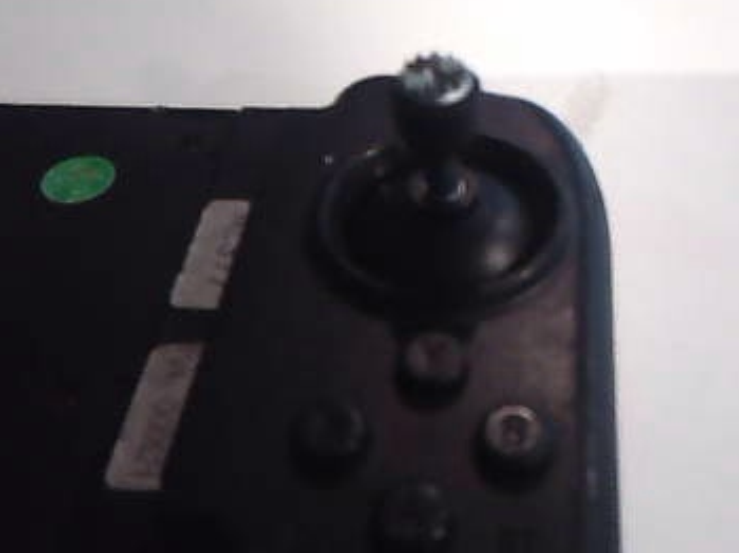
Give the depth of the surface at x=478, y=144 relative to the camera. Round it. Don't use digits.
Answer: Five inches
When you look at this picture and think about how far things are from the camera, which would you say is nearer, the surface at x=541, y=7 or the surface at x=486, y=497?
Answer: The surface at x=486, y=497
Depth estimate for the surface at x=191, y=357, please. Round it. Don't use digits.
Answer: Five inches
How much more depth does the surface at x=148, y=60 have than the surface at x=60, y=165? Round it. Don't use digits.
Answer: Two inches
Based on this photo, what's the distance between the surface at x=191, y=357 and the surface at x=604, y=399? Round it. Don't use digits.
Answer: Two inches
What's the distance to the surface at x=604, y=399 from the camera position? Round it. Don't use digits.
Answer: Four inches
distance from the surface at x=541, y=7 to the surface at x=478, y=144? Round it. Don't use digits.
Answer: Four inches
